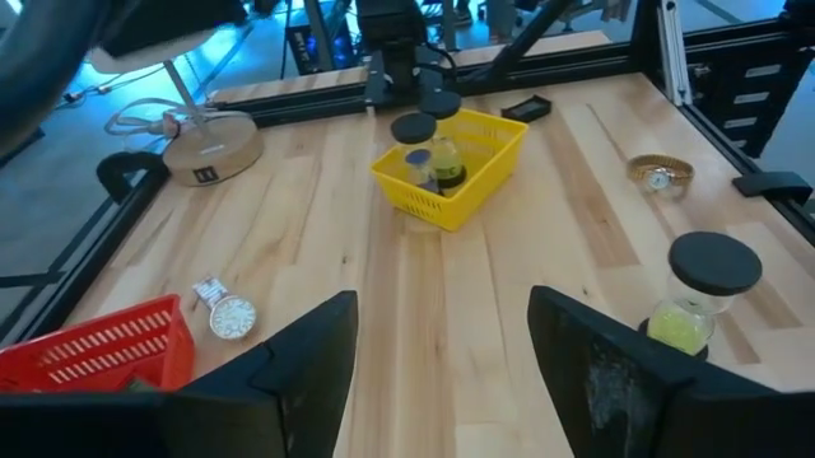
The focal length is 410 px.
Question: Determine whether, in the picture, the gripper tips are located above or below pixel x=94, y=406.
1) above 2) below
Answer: 1) above

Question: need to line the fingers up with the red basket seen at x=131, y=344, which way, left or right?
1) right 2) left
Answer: 2) left

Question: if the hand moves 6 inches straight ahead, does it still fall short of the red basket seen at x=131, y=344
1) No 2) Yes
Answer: 2) Yes

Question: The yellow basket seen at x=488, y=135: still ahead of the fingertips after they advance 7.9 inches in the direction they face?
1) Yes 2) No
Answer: 1) Yes

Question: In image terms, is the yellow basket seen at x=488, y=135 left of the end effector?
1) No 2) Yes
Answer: 1) No

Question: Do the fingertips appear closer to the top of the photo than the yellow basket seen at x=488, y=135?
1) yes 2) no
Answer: 2) no

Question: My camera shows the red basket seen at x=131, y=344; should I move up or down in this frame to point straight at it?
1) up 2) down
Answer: 2) down

